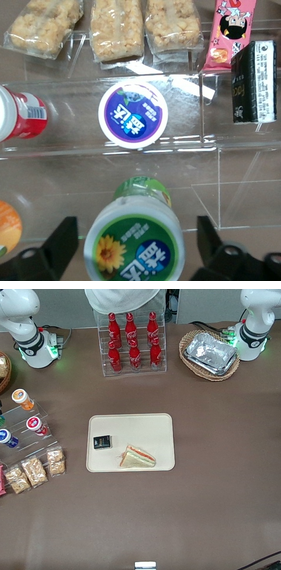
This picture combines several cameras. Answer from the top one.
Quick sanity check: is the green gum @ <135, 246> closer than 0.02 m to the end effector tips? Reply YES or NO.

NO.

